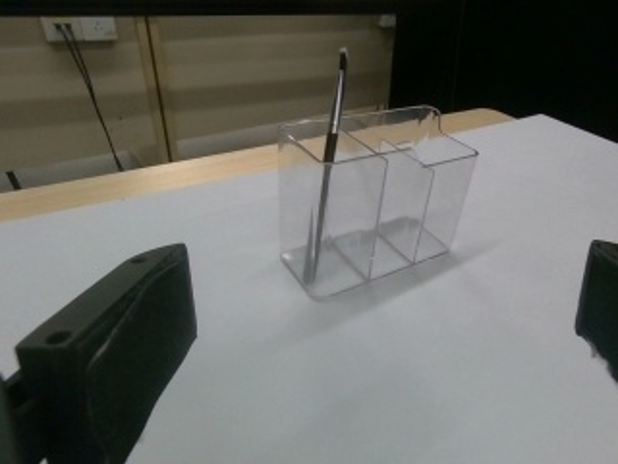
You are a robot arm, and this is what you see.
Q1. I'd like to know which is nearer the camera: the organizer at (389, 194) or the surface at (85, 443).
[1] the organizer at (389, 194)
[2] the surface at (85, 443)
A1. [2]

Q2. I'd like to know which is nearer the camera: the surface at (197, 29) or the standing brush at (327, 169).
[1] the surface at (197, 29)
[2] the standing brush at (327, 169)
A2. [2]

Q3. I'd like to know which is nearer the camera: the surface at (375, 47) or the surface at (352, 151).
[1] the surface at (375, 47)
[2] the surface at (352, 151)
A3. [2]

Q4. I'd like to know which is nearer the camera: the surface at (246, 134) or the surface at (421, 227).
[1] the surface at (246, 134)
[2] the surface at (421, 227)
A4. [2]

Q5. Now find how far the surface at (421, 227) is from the standing brush at (327, 169).
[1] 101 millimeters
[2] 58 millimeters
A5. [1]

